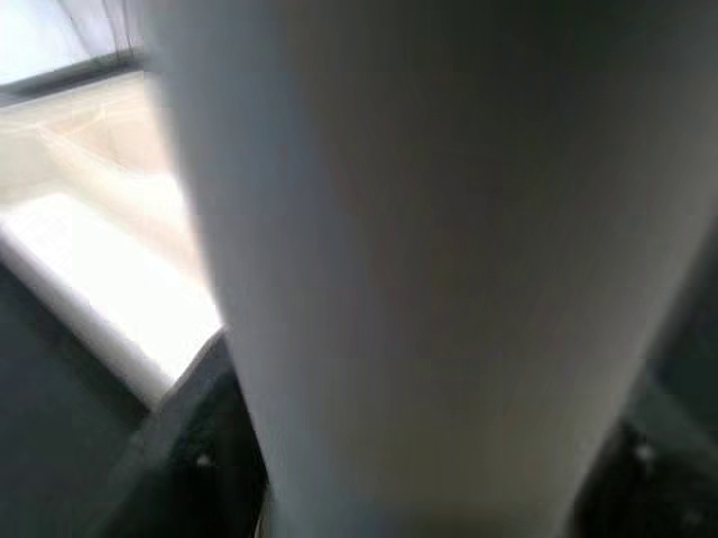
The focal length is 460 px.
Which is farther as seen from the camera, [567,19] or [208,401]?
[208,401]

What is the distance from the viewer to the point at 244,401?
0.207 feet

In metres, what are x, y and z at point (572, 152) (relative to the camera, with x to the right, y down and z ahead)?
(0.020, -0.010, 0.043)

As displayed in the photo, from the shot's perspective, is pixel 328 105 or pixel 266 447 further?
pixel 266 447

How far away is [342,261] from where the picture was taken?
49 millimetres

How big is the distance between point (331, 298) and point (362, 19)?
0.03 m

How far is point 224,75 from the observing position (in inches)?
1.84

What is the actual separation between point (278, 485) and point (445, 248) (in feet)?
0.14

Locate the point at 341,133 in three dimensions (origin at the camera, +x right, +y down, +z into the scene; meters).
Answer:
(-0.002, -0.012, 0.044)

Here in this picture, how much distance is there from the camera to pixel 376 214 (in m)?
0.05

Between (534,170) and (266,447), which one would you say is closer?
(534,170)

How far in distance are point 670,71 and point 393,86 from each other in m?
0.03

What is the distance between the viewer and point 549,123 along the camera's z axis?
1.64 inches

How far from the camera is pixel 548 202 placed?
0.147 ft

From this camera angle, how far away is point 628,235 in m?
0.05

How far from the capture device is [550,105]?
0.04 meters

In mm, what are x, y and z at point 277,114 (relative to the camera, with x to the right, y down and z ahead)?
(-8, -15, 46)

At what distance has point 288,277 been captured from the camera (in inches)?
2.10

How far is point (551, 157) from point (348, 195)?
20 mm

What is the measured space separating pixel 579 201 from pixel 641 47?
1.4cm

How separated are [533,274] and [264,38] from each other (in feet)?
0.12
